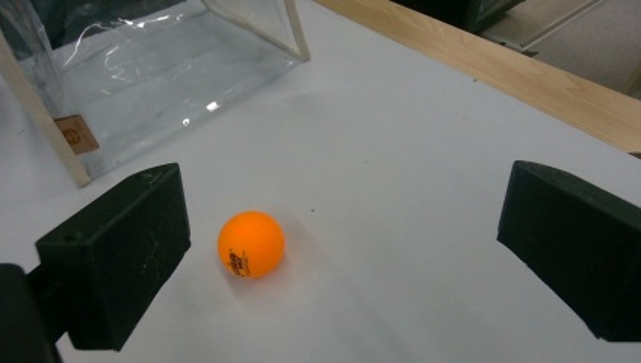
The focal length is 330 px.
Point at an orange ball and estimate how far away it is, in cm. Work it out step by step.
Location: (250, 238)
Endpoints: (251, 210), (251, 277)
Span in the image = 277 − 210 = 67 px
Real span ≈ 3.8 cm
Distance = focal length × real span ÷ span in the image = 330 × 3.8 ÷ 67 = 18.7 cm
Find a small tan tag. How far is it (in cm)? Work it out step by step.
Location: (71, 124)
Endpoints: (67, 116), (88, 151)
Span in the image = √((88 − 67)² + (151 − 116)²) = 41 px
Real span ≈ 3.0 cm
Distance = focal length × real span ÷ span in the image = 330 × 3.0 ÷ 41 = 24.1 cm
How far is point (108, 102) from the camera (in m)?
0.343
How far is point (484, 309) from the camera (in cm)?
18.4
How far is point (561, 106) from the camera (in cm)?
30.6
